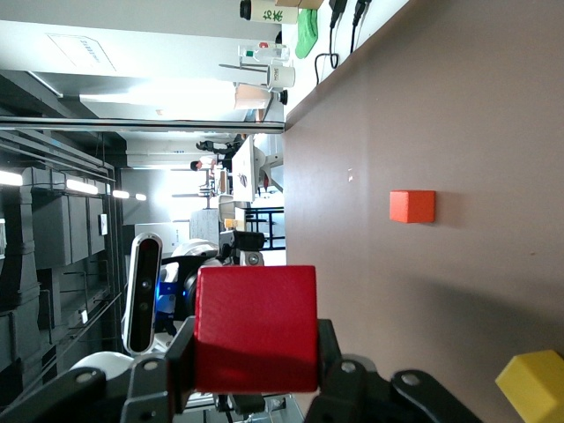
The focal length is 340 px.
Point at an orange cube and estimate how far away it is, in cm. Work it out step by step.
Pixel: (411, 206)
Endpoints: (389, 207), (435, 207)
Apparent size = 435 − 389 = 46 px
Real size ≈ 7.0 cm
Depth = focal length × real size ÷ apparent size = 340 × 7.0 ÷ 46 = 51.7 cm
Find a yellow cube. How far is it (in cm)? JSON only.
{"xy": [534, 382], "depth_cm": 31.6}
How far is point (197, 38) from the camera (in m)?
2.45
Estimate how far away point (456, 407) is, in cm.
9.5
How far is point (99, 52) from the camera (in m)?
2.67
